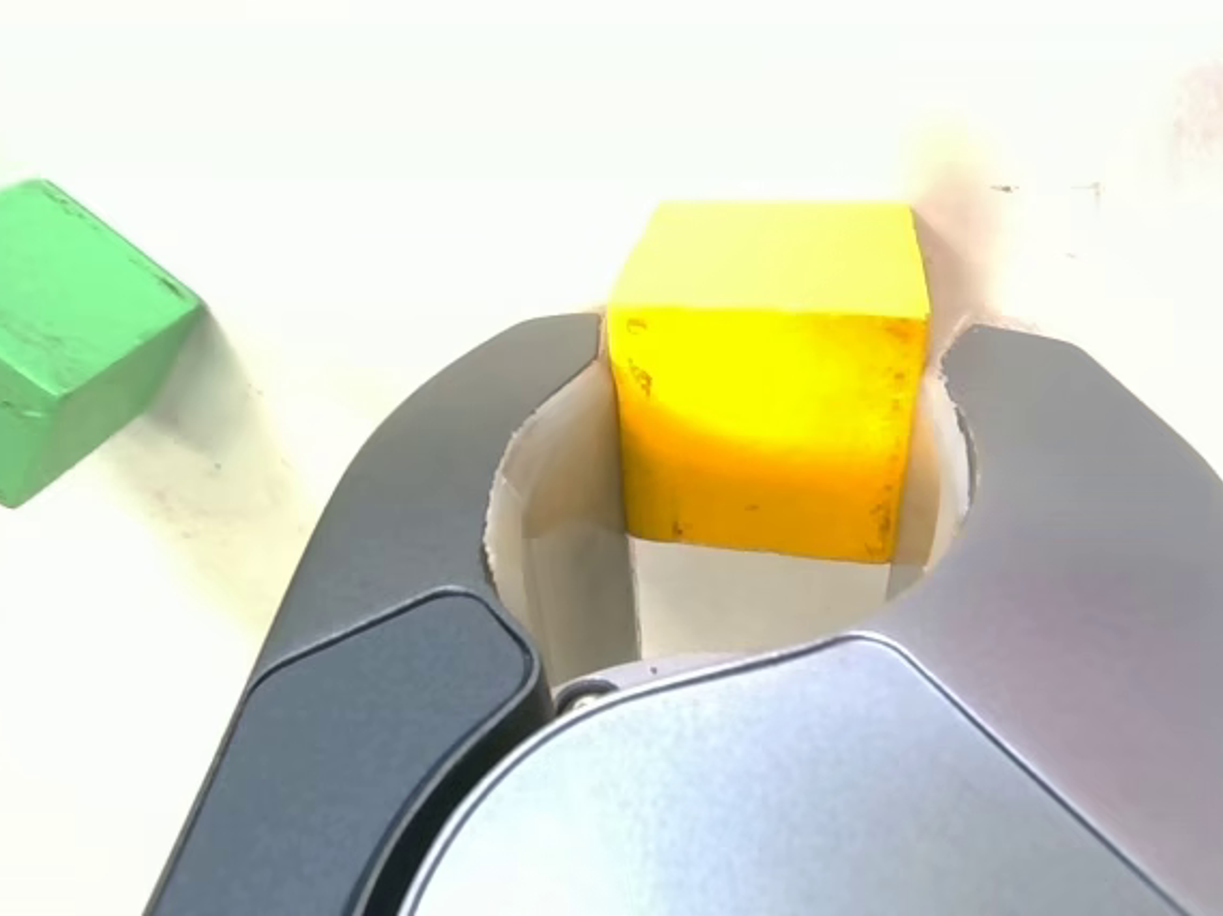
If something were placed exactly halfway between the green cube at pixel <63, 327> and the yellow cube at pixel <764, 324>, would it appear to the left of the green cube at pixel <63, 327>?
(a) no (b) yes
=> (a)
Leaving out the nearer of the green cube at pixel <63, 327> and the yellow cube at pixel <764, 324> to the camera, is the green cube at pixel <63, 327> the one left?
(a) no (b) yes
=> (b)
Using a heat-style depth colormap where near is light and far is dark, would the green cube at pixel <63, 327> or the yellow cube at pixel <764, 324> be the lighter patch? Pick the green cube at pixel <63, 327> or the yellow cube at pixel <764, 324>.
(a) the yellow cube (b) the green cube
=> (a)
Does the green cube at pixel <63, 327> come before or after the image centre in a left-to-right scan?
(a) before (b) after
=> (a)
